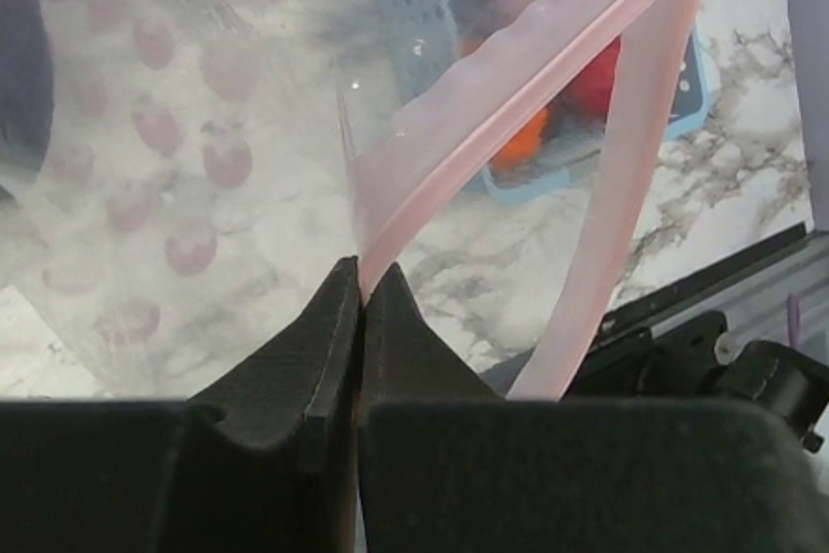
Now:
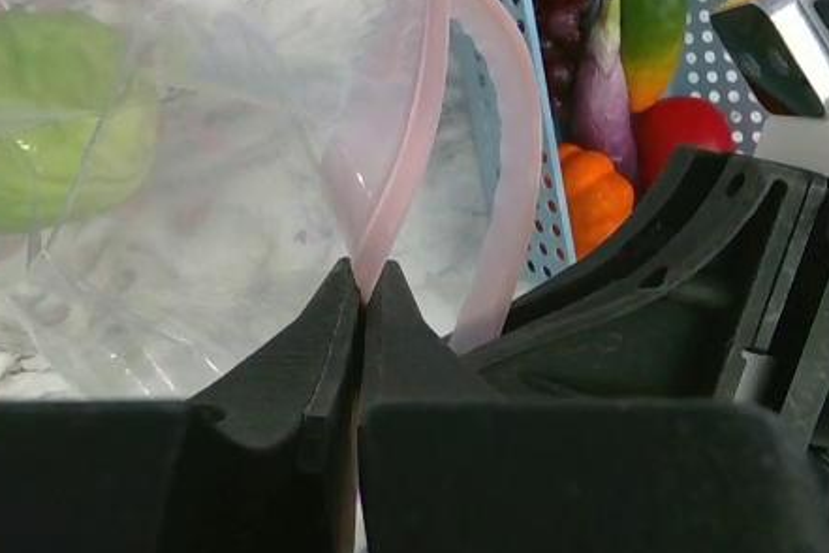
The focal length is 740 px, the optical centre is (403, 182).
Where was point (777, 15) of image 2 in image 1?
moved
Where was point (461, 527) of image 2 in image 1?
on the gripper
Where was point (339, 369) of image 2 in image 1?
on the gripper
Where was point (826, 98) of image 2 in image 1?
moved
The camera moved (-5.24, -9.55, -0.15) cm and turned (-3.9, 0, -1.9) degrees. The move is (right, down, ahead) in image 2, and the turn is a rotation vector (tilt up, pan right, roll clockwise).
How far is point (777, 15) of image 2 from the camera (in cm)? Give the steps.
Match in image 1: it moved, so can't triangulate
Depth by eye ≈ 19.2 cm
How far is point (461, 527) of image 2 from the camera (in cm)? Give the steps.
Match in image 1: it moves with the camera, so can't triangulate
Depth by eye ≈ 3.0 cm
